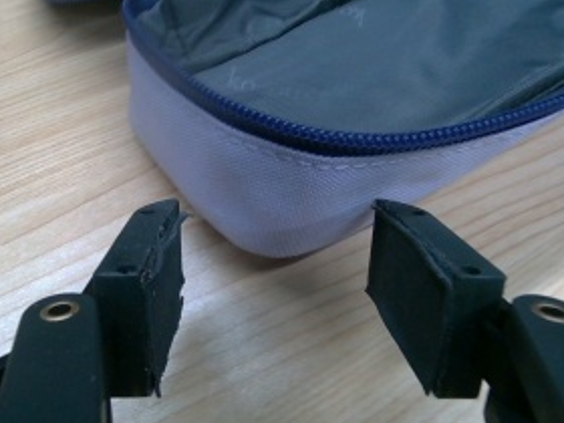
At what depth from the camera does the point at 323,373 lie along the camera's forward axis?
11.2 centimetres

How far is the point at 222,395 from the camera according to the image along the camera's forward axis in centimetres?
10.6

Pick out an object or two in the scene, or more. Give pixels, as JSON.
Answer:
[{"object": "pencil case", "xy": [409, 79]}]

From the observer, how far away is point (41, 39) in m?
0.177

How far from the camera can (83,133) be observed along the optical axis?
14.9 cm

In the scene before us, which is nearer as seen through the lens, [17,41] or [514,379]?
[514,379]

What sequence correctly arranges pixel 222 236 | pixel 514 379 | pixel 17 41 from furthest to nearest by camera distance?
pixel 17 41, pixel 222 236, pixel 514 379

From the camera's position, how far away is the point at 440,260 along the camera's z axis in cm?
7.4

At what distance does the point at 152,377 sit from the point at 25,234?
0.256 ft

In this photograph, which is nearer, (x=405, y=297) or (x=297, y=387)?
(x=405, y=297)

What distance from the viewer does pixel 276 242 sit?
0.118 m

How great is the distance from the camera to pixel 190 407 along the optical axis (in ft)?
0.340

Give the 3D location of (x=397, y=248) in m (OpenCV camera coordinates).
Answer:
(0.021, 0.007, 0.085)

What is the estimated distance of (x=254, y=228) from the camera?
0.380 feet

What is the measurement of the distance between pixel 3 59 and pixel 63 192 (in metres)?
0.080

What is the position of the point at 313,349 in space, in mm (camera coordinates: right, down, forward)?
(8, 36, 115)

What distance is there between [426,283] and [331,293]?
0.050 metres

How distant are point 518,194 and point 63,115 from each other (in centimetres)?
16.0
